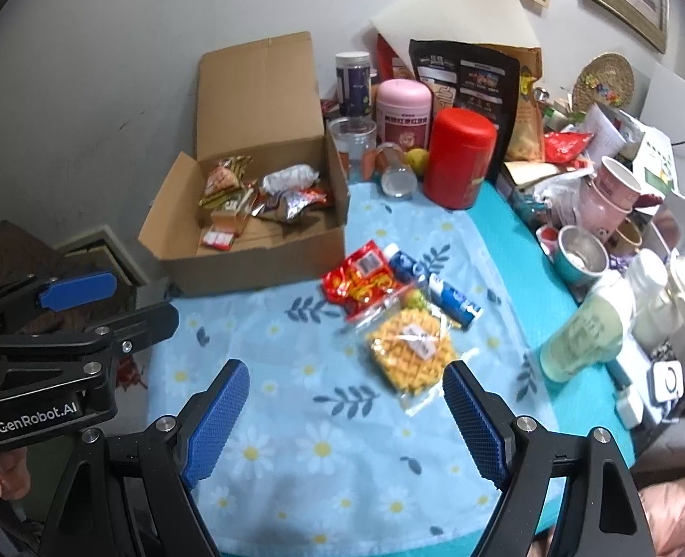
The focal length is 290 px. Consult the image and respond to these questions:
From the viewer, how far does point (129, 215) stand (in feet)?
2.209

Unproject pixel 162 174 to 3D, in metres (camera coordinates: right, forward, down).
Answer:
(-0.455, 0.604, -0.264)

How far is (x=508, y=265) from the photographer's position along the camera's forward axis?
0.369 metres

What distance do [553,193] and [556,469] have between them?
43.0 centimetres

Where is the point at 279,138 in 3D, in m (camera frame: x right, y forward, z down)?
(-0.105, 0.441, -0.233)

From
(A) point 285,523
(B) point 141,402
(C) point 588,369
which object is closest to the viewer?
(A) point 285,523

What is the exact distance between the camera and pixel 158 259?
11.89 inches

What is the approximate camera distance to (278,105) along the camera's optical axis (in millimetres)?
431

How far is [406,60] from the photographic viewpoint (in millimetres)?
443

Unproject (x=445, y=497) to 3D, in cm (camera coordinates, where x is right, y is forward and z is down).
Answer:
(9.8, 20.9, 21.0)

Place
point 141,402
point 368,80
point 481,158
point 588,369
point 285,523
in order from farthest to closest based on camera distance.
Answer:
point 141,402 > point 368,80 > point 481,158 > point 588,369 > point 285,523

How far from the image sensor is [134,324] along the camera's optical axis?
10.1 centimetres

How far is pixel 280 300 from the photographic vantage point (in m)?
0.363

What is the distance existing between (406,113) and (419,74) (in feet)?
0.314

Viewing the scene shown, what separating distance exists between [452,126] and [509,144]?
0.514 ft

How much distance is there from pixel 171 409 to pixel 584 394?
1.637ft

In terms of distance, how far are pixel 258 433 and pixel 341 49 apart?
0.647m

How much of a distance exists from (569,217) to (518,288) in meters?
0.149

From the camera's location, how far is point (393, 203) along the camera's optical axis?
0.466 m

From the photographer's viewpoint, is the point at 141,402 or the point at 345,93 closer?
the point at 345,93

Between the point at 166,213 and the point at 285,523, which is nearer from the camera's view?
the point at 285,523

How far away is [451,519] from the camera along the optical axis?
0.194 m

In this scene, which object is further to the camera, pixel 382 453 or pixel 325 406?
pixel 325 406
